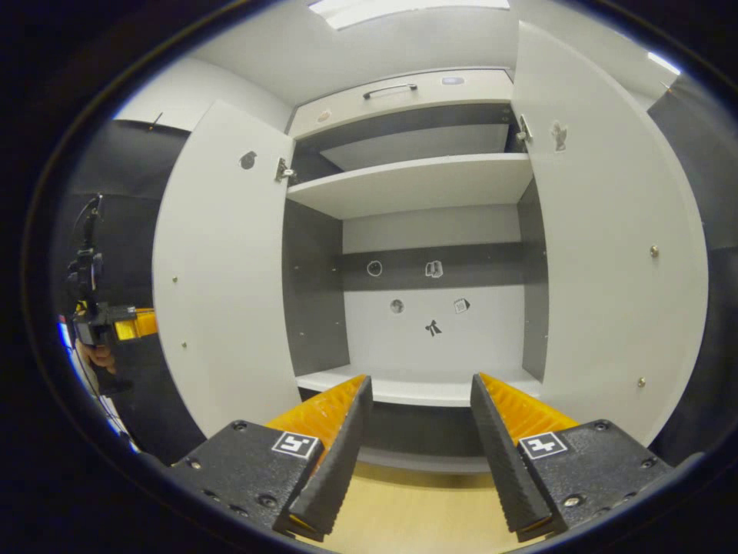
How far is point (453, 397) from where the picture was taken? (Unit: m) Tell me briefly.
Looking through the camera, point (453, 397) is about 0.350 m away.
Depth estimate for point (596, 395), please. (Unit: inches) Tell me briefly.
The range from the camera to point (596, 395) is 4.6 in.
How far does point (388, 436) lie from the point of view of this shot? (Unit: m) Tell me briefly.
The camera sees point (388, 436) at a depth of 0.485 m.
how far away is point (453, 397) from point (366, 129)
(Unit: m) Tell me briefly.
As the crow flies, point (366, 129) to point (453, 397) is 0.622 m.
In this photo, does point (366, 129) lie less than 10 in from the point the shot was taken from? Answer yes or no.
no
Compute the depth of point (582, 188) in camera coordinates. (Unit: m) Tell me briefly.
From the viewpoint of this photo, point (582, 188) is 0.147 m away.
